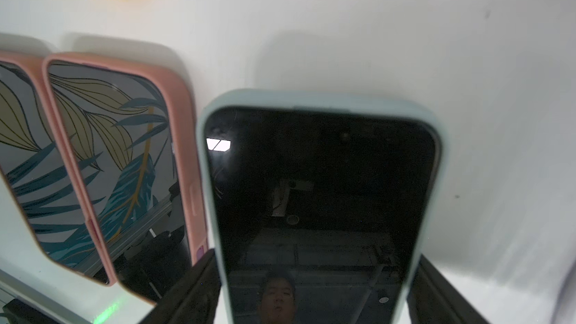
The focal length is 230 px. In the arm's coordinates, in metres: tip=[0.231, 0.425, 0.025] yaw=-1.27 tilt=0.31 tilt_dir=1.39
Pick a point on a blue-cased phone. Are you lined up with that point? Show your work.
Blue-cased phone: pixel (318, 175)
Going straight down, the gripper lands at: (313, 260)
Gap right in the picture ~ 0.004 m
Gap up in the picture ~ 0.042 m
Picture right, in the arm's axes = (cos(yaw), sin(yaw)) = (cos(-1.27), sin(-1.27)) = (0.296, -0.955)
Picture up, in the arm's axes = (-sin(yaw), cos(yaw)) = (0.955, 0.296)
Move = gap right * picture right + gap up * picture up = 0.004 * (0.296, -0.955) + 0.042 * (0.955, 0.296) = (0.041, 0.009) m
Goal = tip + move = (0.231, 0.425) + (0.041, 0.009) = (0.272, 0.434) m
Distance to move = sqrt(0.041**2 + 0.009**2) = 0.042 m
Lined up (within 0.02 m)? 0.042 >= 0.02, so no
